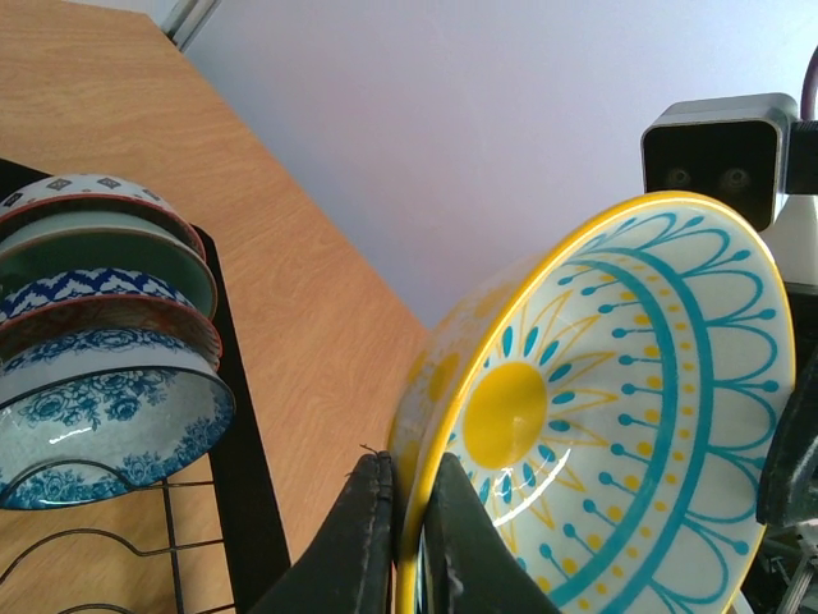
Input: left or right for the blue-and-white floral bowl @ (104, 431)
[a] left
[b] right
Output: a
Input: The dish rack @ (253, 544), left or right of the fingertips, and how much?
[a] right by 91 millimetres
[b] left by 91 millimetres
Output: b
Input: Operator here: in the gripper camera, should I jog up or down to aim at the dish rack @ (253, 544)?
[a] down
[b] up
Output: a
